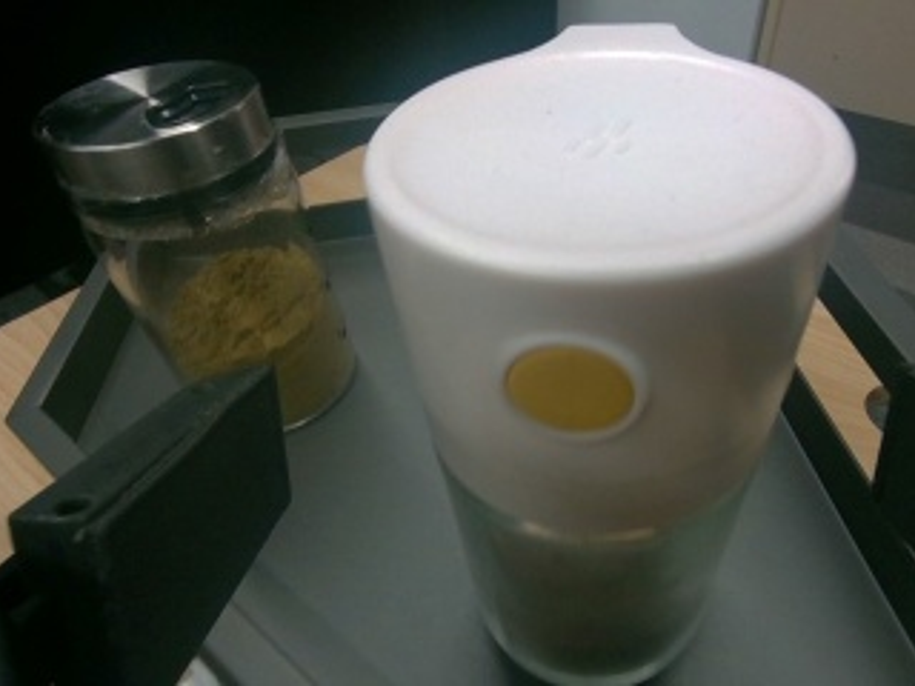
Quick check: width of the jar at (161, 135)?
Close to 5.1 cm.
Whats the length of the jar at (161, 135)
About 11.1 cm.
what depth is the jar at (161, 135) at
That's 13.6 cm.
